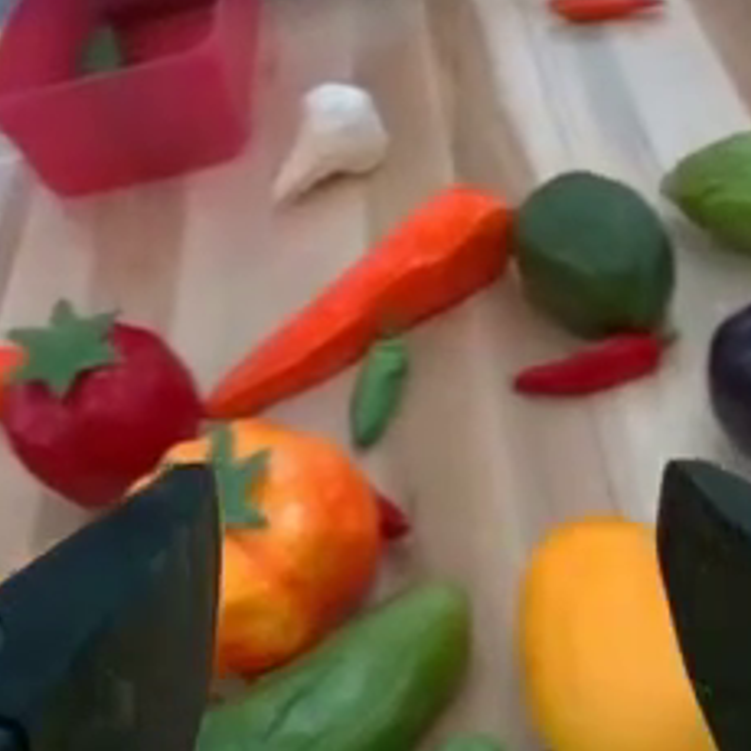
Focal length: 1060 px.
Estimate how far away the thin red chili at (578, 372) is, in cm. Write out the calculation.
Physical size ≈ 5.5 cm
Endpoints: (519, 393), (668, 343)
Size in pixels = √((668 - 519)² + (393 - 343)²) = 157 px
Depth = focal length · physical size / size in pixels = 1060 · 5.5 / 157 = 37.1 cm
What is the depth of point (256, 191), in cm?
52.0
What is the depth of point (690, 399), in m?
0.365
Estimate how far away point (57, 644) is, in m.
0.068
